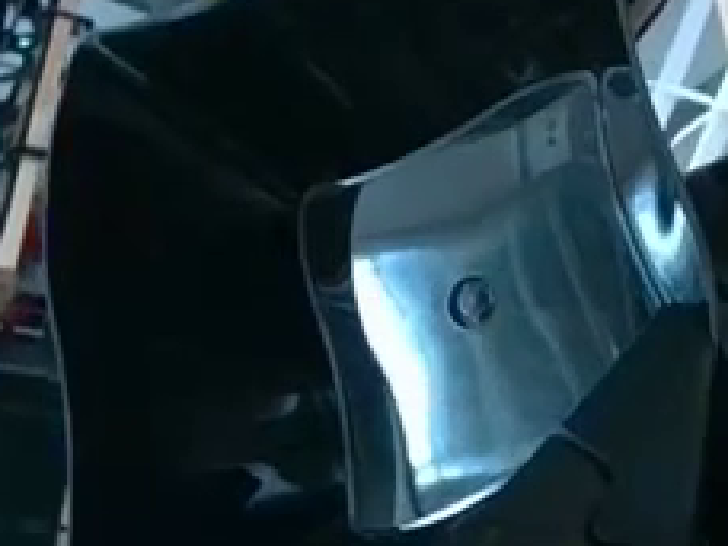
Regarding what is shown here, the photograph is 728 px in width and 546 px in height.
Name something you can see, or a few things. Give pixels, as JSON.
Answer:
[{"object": "square glossy black mini plate", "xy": [467, 285]}]

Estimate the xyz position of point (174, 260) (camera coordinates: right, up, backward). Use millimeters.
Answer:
(-25, 2, -151)

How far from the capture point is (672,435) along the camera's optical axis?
0.241 feet

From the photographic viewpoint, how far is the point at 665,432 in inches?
2.91

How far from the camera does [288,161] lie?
0.493 ft

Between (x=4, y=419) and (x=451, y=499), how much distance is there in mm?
4088

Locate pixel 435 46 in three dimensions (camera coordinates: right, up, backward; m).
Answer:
(0.010, 0.030, -0.136)

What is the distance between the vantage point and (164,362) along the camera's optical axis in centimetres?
15.0

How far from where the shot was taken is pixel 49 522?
4056 mm

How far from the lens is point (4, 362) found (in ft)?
11.343

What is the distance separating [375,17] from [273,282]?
0.040 m

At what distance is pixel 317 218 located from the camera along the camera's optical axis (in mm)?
151

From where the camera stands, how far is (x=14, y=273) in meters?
3.146
